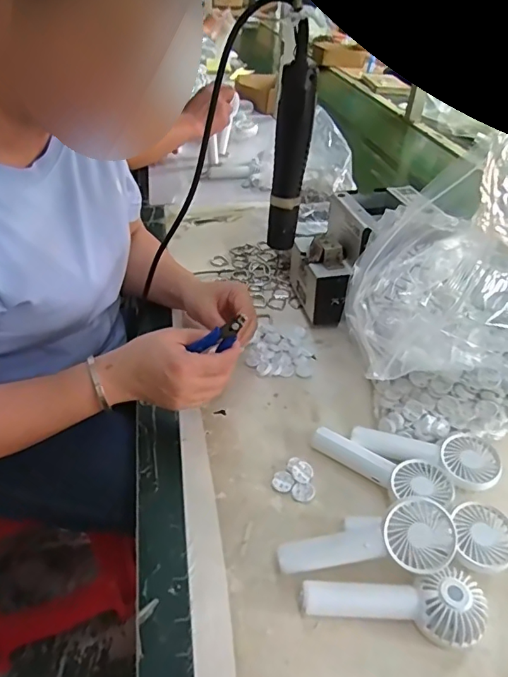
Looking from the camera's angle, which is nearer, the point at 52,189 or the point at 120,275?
the point at 52,189

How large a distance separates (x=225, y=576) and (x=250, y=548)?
3.3 cm

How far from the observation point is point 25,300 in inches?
18.84

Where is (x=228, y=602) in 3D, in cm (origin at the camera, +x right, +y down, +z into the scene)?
(-2.1, 21.5, 40.1)

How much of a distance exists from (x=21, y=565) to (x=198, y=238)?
33.83 inches

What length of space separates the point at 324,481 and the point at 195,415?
0.161 metres

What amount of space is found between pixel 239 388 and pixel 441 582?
11.60 inches

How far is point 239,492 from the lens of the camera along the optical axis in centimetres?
48.2

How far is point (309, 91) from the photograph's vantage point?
19.69 inches

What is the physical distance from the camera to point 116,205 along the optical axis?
0.623m

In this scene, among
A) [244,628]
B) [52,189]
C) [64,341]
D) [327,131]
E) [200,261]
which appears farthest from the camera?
[327,131]

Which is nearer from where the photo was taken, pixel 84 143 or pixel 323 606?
pixel 323 606

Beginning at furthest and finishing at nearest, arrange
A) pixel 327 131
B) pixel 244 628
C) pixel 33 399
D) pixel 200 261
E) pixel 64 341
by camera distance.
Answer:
pixel 327 131
pixel 200 261
pixel 64 341
pixel 33 399
pixel 244 628

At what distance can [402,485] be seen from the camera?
464 mm

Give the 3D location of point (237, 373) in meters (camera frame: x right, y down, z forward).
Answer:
(-0.021, 0.044, 0.614)

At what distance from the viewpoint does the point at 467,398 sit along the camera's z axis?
19.73 inches

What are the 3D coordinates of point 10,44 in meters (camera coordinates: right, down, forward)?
(-0.195, -0.235, 0.393)

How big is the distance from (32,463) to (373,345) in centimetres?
47.4

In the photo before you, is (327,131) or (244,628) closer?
(244,628)

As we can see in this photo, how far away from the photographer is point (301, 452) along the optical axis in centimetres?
52.1

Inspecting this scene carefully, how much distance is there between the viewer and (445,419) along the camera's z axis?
51.5 cm

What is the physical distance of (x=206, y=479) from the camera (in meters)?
0.491

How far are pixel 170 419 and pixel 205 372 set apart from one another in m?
0.093
